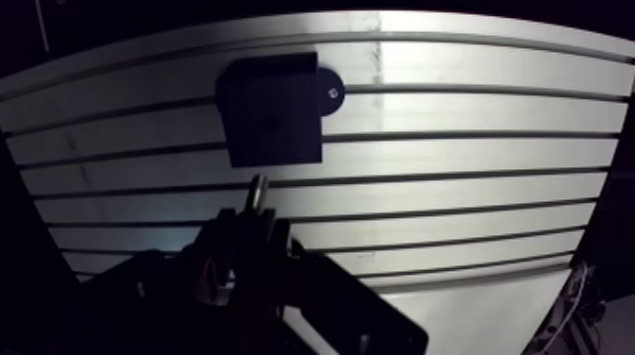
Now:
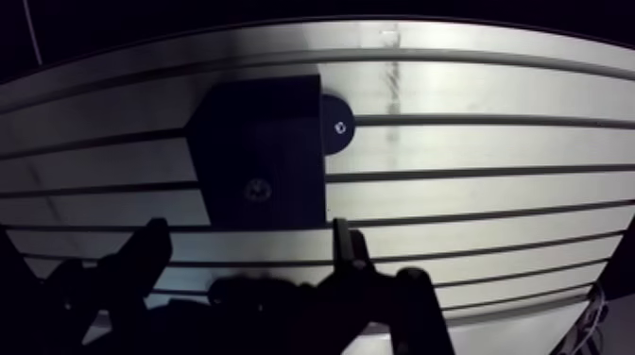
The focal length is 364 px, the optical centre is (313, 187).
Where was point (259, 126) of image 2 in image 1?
[272, 82]
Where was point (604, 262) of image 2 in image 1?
[581, 230]
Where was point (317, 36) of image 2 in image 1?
[315, 22]
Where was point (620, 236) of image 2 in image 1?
[593, 203]
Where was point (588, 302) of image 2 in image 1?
[570, 271]
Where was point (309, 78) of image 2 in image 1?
[308, 55]
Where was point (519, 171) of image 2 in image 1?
[489, 135]
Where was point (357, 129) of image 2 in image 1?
[348, 96]
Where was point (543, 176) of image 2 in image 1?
[512, 140]
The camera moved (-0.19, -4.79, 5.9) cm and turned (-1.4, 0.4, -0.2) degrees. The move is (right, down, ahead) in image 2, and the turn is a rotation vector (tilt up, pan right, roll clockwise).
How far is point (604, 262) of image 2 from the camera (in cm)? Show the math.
Same point in image 1: (581, 230)
Lens distortion: too large to triangulate
Estimated depth ≈ 36.5 cm
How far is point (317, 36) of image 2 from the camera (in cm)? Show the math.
Same point in image 1: (315, 22)
Lens distortion: too large to triangulate
Estimated depth ≈ 22.3 cm
